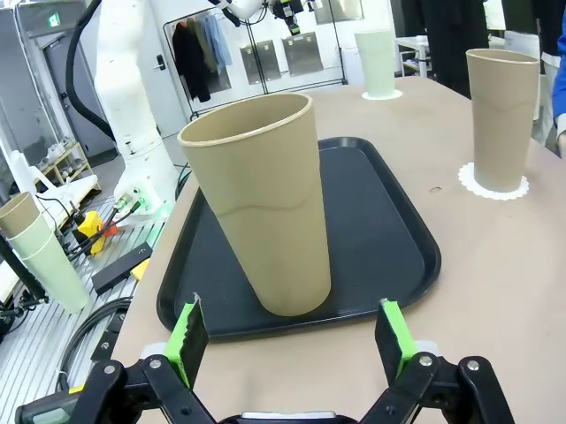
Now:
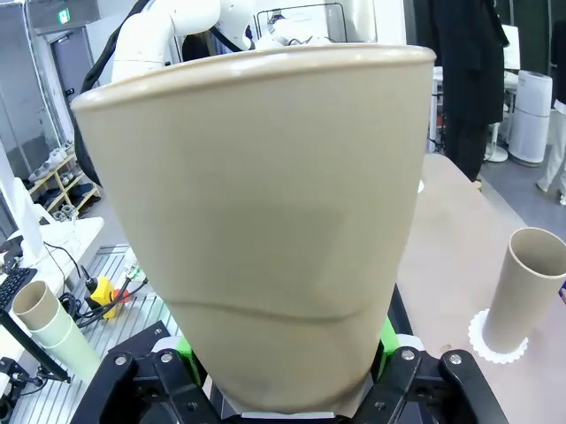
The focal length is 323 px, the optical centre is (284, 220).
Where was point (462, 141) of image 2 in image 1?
hidden
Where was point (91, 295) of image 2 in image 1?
[78, 227]
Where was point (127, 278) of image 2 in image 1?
[115, 209]
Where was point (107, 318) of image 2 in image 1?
[94, 253]
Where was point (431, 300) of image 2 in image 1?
[413, 158]
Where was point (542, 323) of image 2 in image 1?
[541, 171]
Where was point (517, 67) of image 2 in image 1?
[503, 28]
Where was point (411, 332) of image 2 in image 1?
[392, 176]
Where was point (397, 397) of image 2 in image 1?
on the gripper
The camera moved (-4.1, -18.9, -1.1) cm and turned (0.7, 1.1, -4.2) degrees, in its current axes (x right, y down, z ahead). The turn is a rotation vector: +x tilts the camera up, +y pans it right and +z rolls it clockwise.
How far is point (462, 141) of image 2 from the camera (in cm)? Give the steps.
Same point in image 1: hidden, so can't triangulate
Estimated depth ≈ 193.2 cm
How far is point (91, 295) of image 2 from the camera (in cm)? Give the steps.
Same point in image 1: (78, 227)
Lens distortion: too large to triangulate
Estimated depth ≈ 65.0 cm
